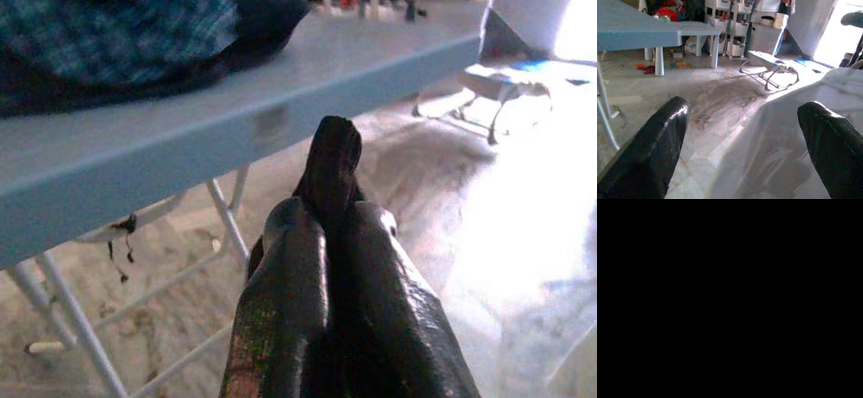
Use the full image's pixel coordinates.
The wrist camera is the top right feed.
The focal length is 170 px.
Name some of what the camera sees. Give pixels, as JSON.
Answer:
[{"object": "white sheet", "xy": [796, 125]}]

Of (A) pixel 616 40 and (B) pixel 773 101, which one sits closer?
(B) pixel 773 101

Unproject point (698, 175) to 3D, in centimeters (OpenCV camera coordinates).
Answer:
(-16.0, 40.3, 86.9)

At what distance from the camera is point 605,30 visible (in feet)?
1.230

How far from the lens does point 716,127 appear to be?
1.169m

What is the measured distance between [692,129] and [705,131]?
0.273ft

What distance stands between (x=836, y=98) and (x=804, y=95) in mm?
60

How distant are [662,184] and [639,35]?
448 mm

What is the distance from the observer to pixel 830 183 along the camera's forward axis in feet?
0.244

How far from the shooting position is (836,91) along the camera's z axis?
0.961 feet

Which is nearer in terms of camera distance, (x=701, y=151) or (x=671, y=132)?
(x=671, y=132)

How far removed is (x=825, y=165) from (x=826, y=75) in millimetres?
253

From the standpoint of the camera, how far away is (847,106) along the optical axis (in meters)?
0.296

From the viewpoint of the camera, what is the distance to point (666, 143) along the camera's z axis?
0.068 metres

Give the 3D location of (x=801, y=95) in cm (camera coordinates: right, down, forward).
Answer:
(12.3, -0.5, 28.7)

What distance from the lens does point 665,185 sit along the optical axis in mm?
72

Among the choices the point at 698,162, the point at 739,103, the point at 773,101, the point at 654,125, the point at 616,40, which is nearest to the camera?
the point at 654,125

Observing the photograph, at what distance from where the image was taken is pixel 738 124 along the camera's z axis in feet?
4.007
